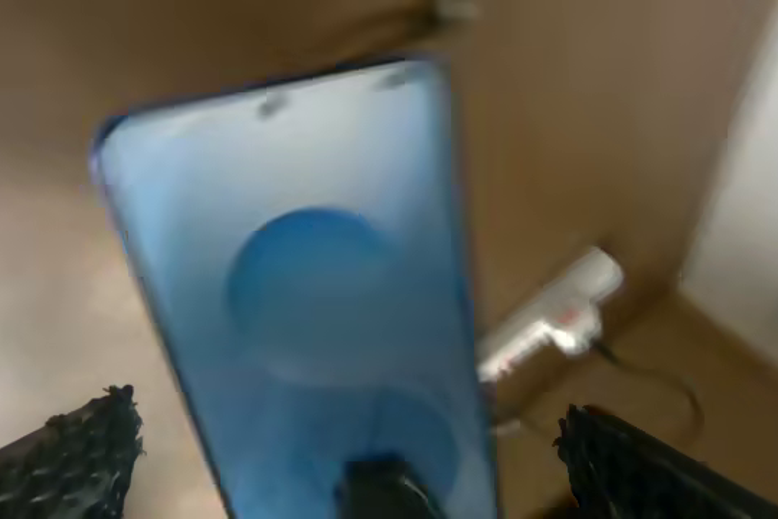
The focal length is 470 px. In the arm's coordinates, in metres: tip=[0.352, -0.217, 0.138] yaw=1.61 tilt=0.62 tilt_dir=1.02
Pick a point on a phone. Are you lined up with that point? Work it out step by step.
Phone: pixel (277, 182)
Going straight down, the gripper lands at: (290, 321)
Error right in the picture ≈ 0.005 m (measured in the arm's xy plane; from this camera angle, the point appears left of the landing spot)
Error up in the picture ≈ 0.031 m
Picture right, in the arm's axes = (cos(yaw), sin(yaw)) = (cos(1.61), sin(1.61)) = (-0.039, 0.999)
Picture up, in the arm's axes = (-sin(yaw), cos(yaw)) = (-0.999, -0.039)
Move = error right × picture right + error up × picture up = 0.005 × (-0.039, 0.999) + 0.031 × (-0.999, -0.039) = (-0.031, 0.004) m
Goal = tip + move = (0.352, -0.217) + (-0.031, 0.004) = (0.321, -0.213) m
Length of the move = √((-0.031)² + 0.004²) = 0.031 m
Lined up (within 0.02 m)? 0.031 ≥ 0.02, so no
